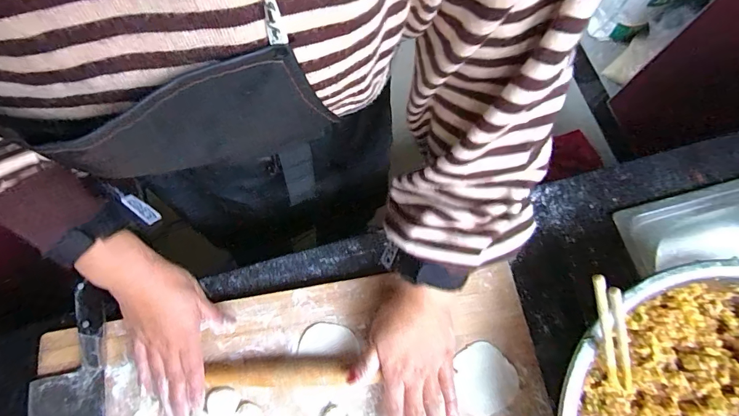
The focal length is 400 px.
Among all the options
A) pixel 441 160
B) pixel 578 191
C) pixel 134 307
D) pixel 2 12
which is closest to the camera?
pixel 2 12

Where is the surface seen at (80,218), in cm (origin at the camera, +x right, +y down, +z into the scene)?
(-25.4, 0.9, 34.0)

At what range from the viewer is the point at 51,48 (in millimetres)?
152

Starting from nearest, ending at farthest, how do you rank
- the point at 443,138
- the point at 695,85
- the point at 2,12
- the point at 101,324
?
the point at 2,12 < the point at 443,138 < the point at 101,324 < the point at 695,85

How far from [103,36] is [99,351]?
1.317ft

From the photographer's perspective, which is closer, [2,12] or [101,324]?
[2,12]

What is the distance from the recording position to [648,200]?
0.529 meters

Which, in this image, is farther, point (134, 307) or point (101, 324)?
point (101, 324)

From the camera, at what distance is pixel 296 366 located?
41.8cm

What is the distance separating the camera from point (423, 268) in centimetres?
35.7

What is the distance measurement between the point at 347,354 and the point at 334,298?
64 millimetres

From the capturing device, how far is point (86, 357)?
423mm

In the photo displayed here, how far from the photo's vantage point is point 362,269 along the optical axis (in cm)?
49.2

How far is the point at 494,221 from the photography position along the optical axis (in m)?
0.327

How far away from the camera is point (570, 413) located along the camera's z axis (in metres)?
0.364

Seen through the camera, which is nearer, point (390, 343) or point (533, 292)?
point (390, 343)

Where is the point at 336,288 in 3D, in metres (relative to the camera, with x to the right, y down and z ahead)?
(-0.040, 0.096, 0.472)

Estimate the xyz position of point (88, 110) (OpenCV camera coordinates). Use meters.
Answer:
(-0.133, -0.046, 0.181)

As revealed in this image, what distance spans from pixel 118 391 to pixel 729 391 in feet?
2.061

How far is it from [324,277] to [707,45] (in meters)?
1.166

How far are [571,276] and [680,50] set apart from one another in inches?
39.07

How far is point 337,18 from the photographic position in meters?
0.174

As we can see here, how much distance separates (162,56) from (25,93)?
0.206 feet
